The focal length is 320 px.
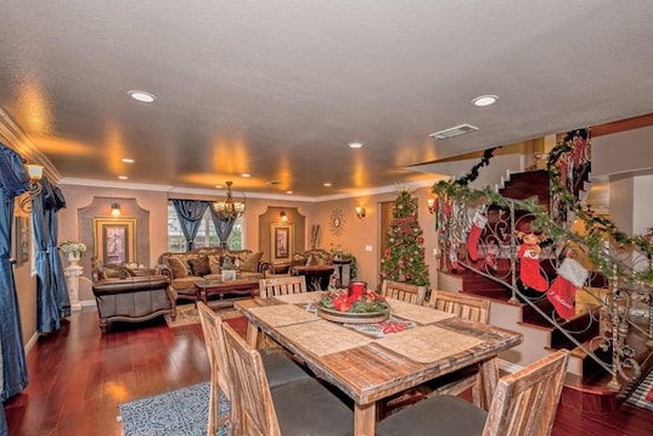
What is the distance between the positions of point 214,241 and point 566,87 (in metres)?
7.97

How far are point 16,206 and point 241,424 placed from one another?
3764mm

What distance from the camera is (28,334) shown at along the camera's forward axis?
4.01 metres

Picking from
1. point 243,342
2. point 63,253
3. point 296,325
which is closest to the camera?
point 243,342

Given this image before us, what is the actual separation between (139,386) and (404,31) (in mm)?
3663

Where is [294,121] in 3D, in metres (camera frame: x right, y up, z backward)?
(-0.26, 0.82, -2.80)

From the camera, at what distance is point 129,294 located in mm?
4834

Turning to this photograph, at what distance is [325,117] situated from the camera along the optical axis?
270cm

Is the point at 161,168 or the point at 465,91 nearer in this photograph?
the point at 465,91

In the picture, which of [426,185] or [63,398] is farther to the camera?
[426,185]

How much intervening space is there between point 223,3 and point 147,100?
1.35 m

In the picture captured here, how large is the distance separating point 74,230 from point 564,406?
8.09 m

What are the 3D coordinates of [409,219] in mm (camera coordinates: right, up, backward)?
(1320, -38, -5028)

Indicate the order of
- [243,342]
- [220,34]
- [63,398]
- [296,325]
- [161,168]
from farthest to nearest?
[161,168]
[63,398]
[296,325]
[220,34]
[243,342]

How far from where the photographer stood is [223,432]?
2.36m

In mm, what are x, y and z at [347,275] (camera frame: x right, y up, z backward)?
(553, -1513, -8225)

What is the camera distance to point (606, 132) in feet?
17.0

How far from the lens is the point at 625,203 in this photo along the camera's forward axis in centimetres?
578

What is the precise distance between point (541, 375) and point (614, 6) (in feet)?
4.96

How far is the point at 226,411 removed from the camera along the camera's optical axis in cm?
265

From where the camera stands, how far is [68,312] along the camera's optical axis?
5.35 m

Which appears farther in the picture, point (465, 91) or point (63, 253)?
point (63, 253)

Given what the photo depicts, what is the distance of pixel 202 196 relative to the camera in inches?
317
